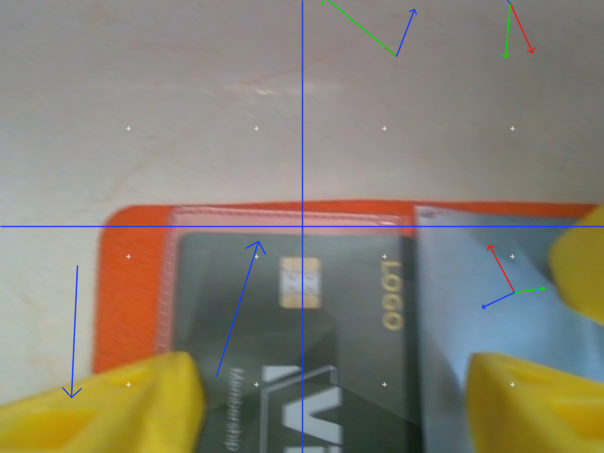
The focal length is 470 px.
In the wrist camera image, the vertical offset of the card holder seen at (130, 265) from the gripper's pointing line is 1.8 cm up.
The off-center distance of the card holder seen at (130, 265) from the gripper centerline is 4.2 cm left.
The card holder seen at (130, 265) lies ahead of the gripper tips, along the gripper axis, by 1.4 cm.
